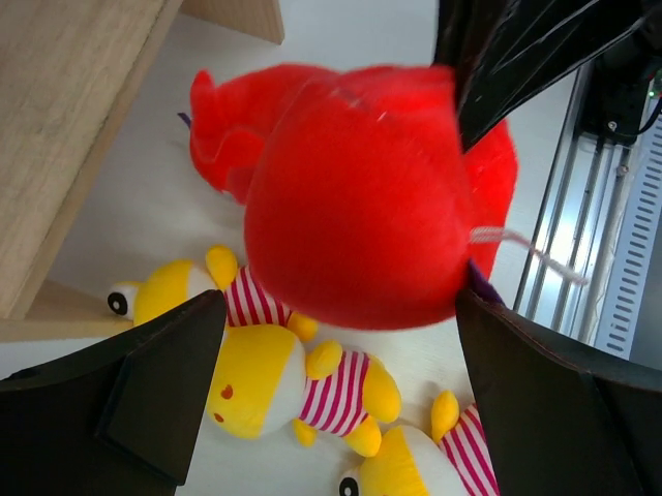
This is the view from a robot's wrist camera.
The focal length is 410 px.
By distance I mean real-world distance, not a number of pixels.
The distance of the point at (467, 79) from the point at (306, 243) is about eight centimetres.
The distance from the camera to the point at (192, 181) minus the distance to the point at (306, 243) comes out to thirty-three centimetres.
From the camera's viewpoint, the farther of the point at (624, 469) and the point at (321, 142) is the point at (321, 142).
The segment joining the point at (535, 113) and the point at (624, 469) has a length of fifty-one centimetres.
